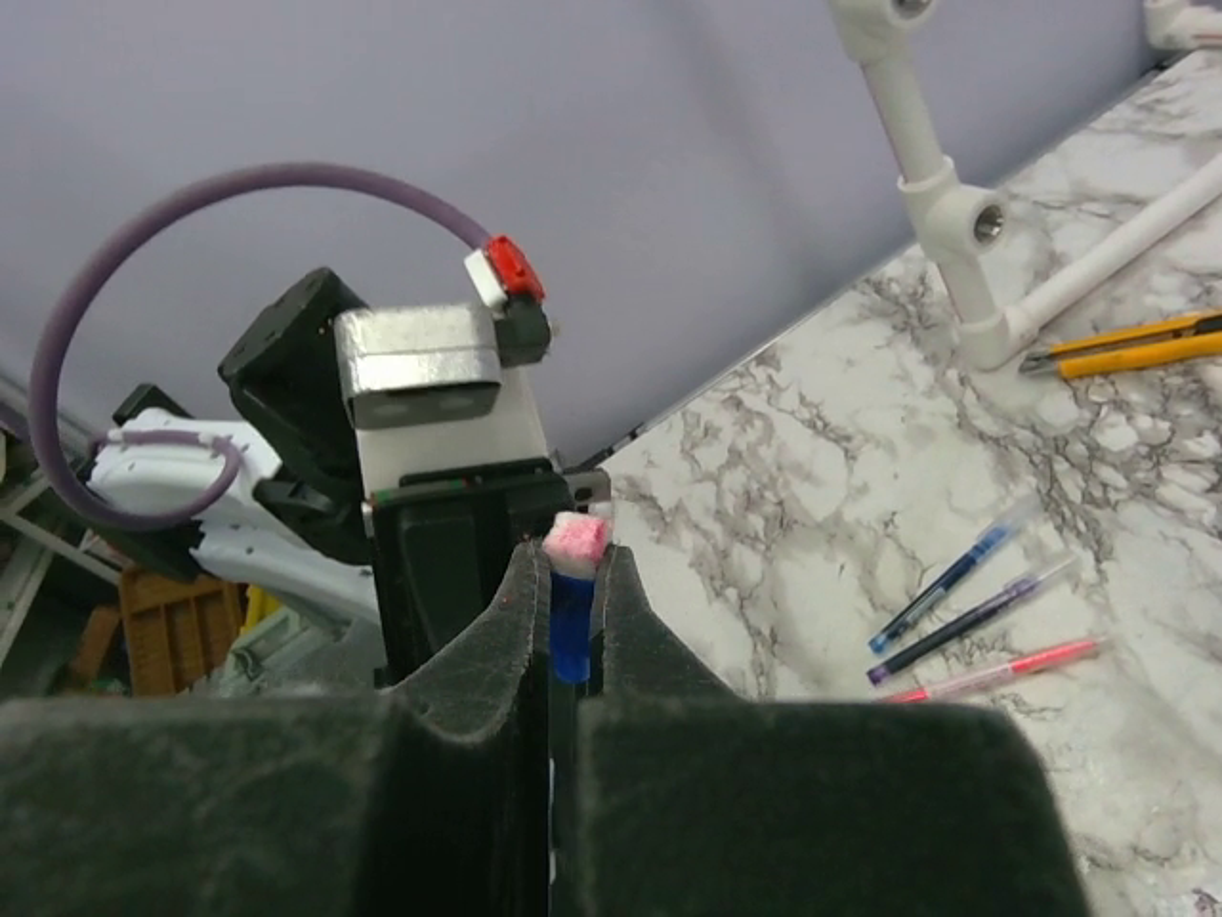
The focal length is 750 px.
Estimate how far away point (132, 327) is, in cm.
61.0
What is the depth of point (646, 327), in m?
0.739
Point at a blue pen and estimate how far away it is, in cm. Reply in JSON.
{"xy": [1007, 526], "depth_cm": 47.7}
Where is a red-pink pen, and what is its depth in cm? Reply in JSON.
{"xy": [1054, 658], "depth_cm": 41.2}
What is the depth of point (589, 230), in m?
0.668
